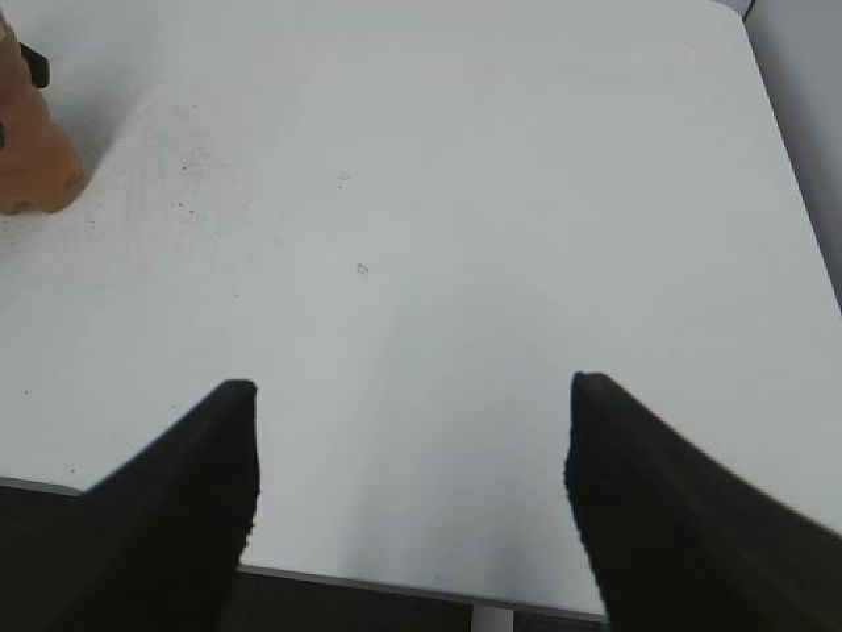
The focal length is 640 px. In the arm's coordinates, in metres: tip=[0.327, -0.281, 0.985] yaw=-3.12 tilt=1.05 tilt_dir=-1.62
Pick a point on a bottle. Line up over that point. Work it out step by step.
Bottle: pixel (42, 171)
Spot straight below the gripper: (354, 624)
Gap right in the image ≈ -0.199 m
Gap up in the image ≈ 0.243 m
Image right, in the arm's axes = (cos(yaw), sin(yaw)) = (cos(-3.12), sin(-3.12)) = (-1.000, -0.022)
Image up, in the arm's axes = (-sin(yaw), cos(yaw)) = (0.022, -1.000)
Move = gap right × image right + gap up × image up = -0.199 × (-1.000, -0.022) + 0.243 × (0.022, -1.000) = (0.204, -0.239) m
Target = tip + move = (0.327, -0.281) + (0.204, -0.239) = (0.531, -0.520) m
Distance to move = √(0.204² + (-0.239)²) = 0.314 m
Lined up before the move (within 0.02 m)? 0.314 ≥ 0.02, so no
